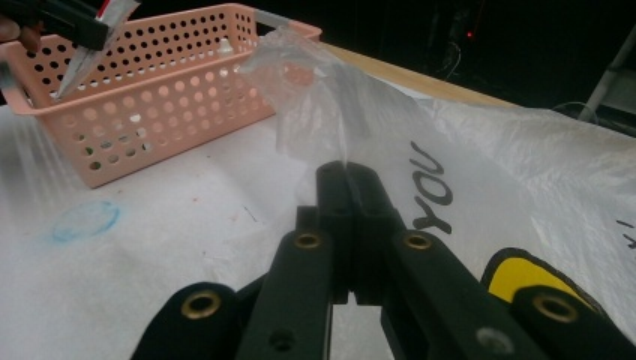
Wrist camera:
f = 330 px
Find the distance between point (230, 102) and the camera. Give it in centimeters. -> 33.9 centimeters.
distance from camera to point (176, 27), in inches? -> 17.7 inches.
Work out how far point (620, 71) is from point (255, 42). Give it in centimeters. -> 146.9 centimeters.
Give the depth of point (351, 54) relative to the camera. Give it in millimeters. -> 581 millimeters.
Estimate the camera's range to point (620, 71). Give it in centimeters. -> 123.3 centimeters.
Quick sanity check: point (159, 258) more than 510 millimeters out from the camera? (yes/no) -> No.
